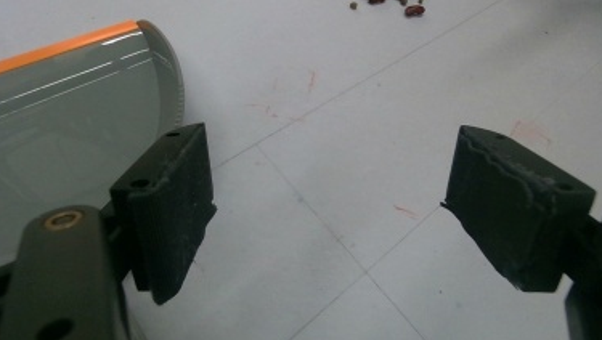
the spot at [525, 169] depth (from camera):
8.0 centimeters
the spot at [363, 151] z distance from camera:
20.6 centimeters
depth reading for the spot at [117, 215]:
7.6 centimeters
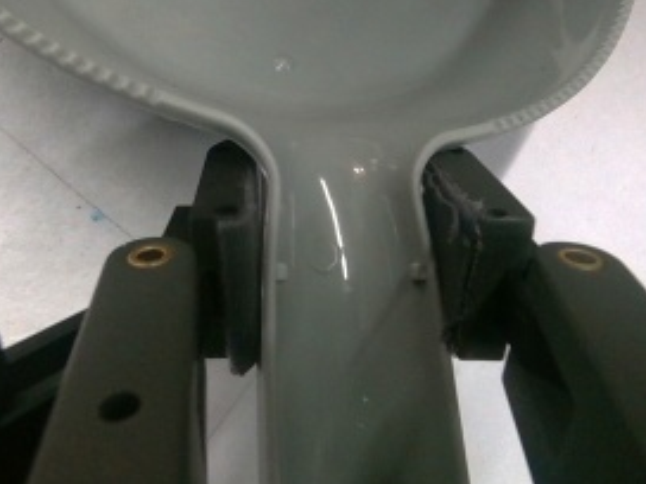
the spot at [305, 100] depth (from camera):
12.0 centimeters
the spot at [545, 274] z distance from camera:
7.6 centimeters
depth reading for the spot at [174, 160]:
12.0 centimeters
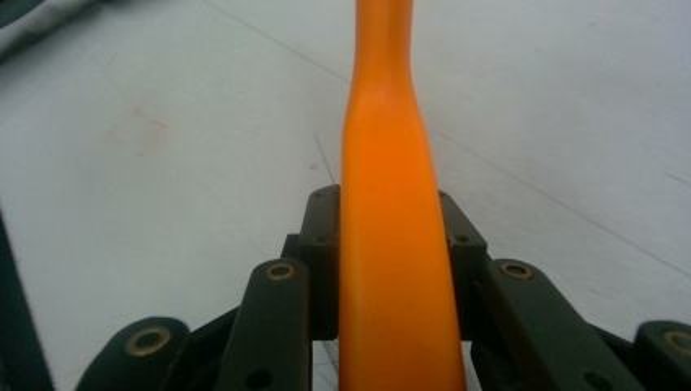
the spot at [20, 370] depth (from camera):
17.0 centimeters
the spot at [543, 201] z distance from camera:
13.3 centimeters
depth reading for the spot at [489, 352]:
6.9 centimeters
